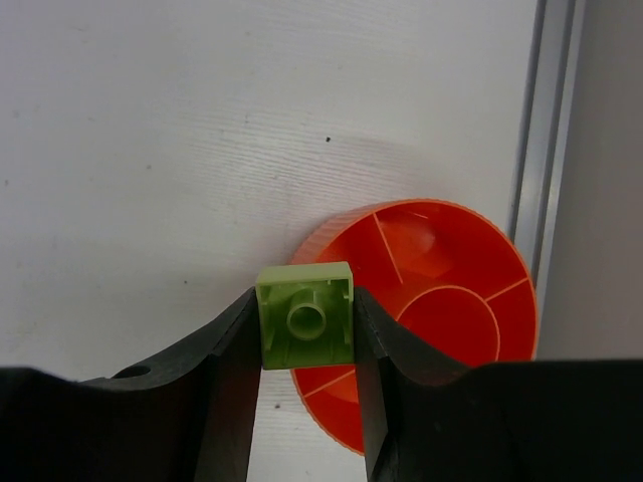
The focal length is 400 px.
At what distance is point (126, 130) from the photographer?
10.43 inches

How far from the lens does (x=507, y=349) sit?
0.812ft

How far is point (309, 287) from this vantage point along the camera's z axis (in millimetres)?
130

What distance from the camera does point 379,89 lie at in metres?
0.302

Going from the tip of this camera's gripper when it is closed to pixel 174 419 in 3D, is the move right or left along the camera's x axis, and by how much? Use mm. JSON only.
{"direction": "left", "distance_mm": 17}

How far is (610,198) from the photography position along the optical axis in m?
0.334

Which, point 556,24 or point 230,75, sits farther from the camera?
point 556,24

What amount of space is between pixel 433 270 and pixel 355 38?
0.184 m

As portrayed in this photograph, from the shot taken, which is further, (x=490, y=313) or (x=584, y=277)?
(x=584, y=277)

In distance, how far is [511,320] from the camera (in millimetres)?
246

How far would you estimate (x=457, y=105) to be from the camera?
1.044 ft

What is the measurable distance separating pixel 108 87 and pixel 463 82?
26.4cm

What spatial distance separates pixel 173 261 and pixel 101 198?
0.205ft

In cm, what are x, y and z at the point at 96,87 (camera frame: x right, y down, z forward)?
(-15.0, -10.3, 25.9)

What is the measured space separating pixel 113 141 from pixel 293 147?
0.122 metres

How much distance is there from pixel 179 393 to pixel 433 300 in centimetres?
22.5

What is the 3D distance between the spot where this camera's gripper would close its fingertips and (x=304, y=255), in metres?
0.088

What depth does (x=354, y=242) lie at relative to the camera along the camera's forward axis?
24.5cm

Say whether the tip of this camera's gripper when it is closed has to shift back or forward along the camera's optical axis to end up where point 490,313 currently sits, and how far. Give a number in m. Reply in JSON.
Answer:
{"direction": "forward", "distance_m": 0.052}

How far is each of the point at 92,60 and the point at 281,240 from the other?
173 millimetres

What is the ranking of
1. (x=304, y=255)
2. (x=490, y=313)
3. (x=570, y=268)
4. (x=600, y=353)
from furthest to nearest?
(x=570, y=268) → (x=600, y=353) → (x=304, y=255) → (x=490, y=313)

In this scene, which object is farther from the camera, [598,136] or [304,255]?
[598,136]

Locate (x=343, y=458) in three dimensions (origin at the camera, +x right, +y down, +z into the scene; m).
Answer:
(0.016, 0.172, 0.316)

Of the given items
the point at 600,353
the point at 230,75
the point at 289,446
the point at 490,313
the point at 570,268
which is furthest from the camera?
the point at 570,268

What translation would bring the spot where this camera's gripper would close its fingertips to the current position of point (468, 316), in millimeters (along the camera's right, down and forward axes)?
(88, 22, 77)

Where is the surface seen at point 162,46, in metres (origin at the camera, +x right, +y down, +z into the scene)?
(-0.109, -0.134, 0.267)

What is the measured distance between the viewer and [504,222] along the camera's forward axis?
1.108ft
